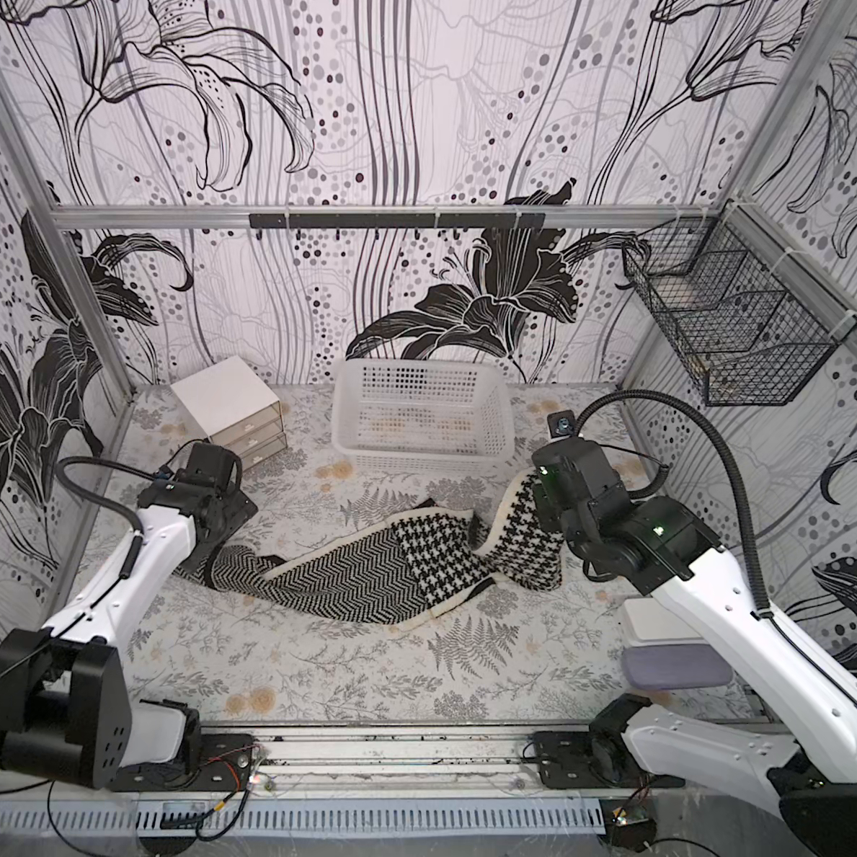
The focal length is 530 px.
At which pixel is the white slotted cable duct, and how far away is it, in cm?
(574, 814), 71.2 cm
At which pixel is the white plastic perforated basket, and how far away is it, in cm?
(392, 416), 117.2 cm
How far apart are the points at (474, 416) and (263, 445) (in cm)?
46.8
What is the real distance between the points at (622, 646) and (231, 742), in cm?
63.0
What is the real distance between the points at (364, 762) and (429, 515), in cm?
41.4
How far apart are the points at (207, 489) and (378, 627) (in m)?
0.424
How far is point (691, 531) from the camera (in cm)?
48.0
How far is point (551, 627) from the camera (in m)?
0.876
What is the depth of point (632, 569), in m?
0.474
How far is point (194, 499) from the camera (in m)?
0.600
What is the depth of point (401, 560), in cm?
94.9
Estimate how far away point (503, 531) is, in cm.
76.6
